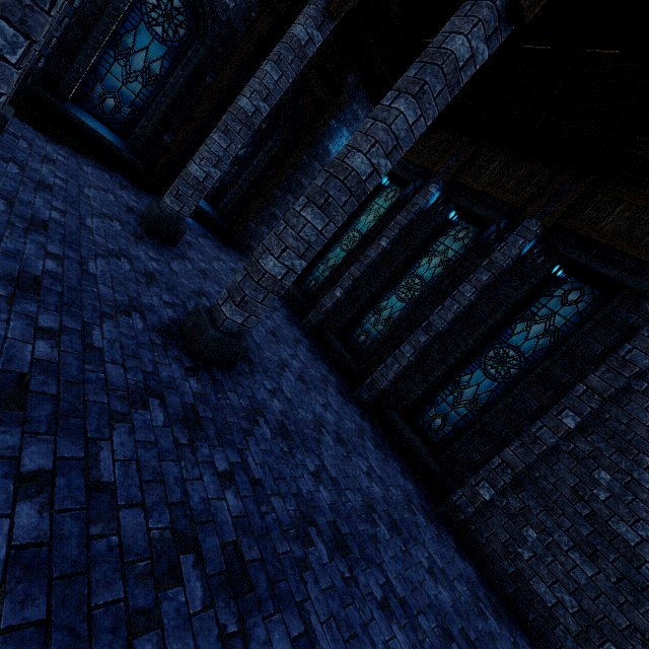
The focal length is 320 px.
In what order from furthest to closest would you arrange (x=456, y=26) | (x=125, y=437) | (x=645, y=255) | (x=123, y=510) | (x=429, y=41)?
(x=429, y=41) → (x=645, y=255) → (x=456, y=26) → (x=125, y=437) → (x=123, y=510)

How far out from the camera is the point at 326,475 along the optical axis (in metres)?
4.46

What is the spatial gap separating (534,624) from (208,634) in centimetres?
572

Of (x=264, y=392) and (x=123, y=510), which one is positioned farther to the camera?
(x=264, y=392)

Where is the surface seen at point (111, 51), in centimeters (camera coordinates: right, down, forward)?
(-519, -664, 789)

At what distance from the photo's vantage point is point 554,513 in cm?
538

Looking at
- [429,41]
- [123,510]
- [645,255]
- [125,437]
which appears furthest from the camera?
[429,41]

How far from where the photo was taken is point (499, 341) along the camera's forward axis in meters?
7.16

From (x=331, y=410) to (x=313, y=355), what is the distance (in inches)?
93.3

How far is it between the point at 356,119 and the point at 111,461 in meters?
12.6

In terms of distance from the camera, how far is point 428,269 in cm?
879

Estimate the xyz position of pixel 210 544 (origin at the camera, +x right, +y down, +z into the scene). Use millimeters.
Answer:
(-881, 1695, 2506)

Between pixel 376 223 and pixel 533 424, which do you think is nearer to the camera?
pixel 533 424

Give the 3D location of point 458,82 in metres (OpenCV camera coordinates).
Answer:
(1.60, -2.89, 3.87)

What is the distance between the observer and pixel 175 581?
7.01 feet

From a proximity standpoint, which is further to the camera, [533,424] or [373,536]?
[533,424]

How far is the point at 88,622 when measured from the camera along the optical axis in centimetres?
170

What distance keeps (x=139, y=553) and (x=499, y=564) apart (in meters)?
6.01

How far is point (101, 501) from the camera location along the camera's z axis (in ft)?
7.19

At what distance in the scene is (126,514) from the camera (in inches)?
88.0

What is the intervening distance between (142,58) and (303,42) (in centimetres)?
485

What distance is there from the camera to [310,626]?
2.57 m

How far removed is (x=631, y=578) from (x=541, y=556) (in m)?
1.09
